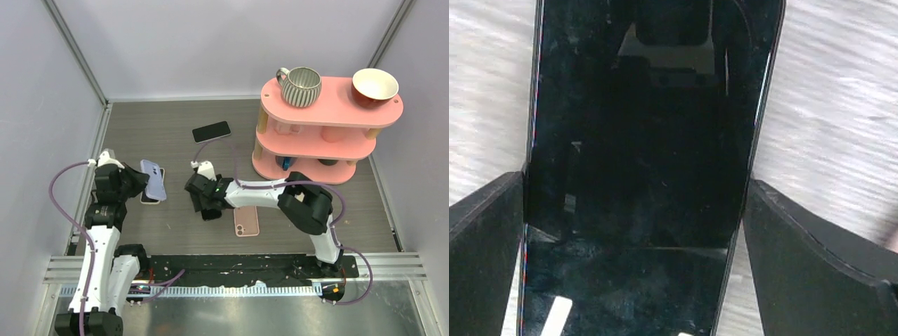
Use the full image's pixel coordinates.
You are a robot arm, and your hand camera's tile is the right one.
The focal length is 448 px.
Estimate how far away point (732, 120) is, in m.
0.137
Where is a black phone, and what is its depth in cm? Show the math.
Position in the image: (645, 150)
Opposite edges: (528, 145), (751, 174)
Apparent size = √((751 − 528)² + (174 − 145)²) = 225 px
Actual size ≈ 7.1 cm
Distance = focal length × actual size ÷ apparent size = 448 × 7.1 ÷ 225 = 14.1 cm
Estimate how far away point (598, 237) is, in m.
0.146
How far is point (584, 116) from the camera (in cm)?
13.7
